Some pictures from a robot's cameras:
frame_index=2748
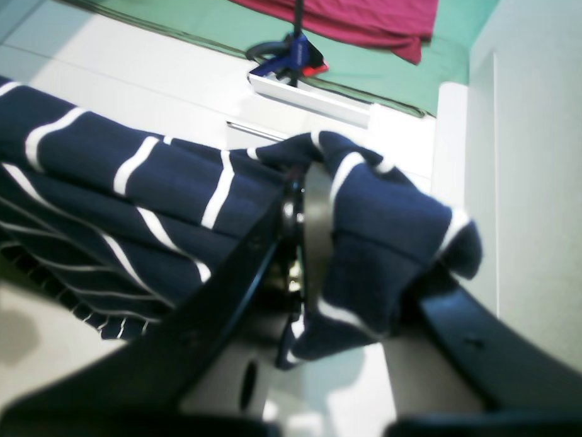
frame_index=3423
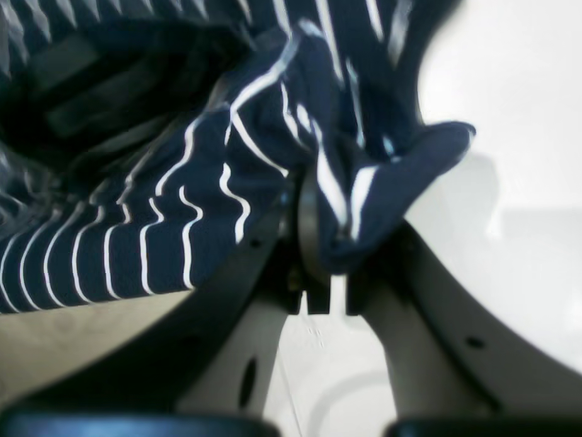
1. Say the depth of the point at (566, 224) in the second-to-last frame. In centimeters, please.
around 33.5cm
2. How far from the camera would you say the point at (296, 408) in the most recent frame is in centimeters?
around 26.8cm
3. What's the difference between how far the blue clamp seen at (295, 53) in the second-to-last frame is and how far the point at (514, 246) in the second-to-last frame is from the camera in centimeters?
around 20.9cm
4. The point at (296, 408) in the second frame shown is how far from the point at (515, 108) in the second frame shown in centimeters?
around 25.4cm
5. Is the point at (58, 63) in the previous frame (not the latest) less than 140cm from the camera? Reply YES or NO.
YES
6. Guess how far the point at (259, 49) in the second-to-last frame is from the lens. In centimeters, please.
around 61.3cm
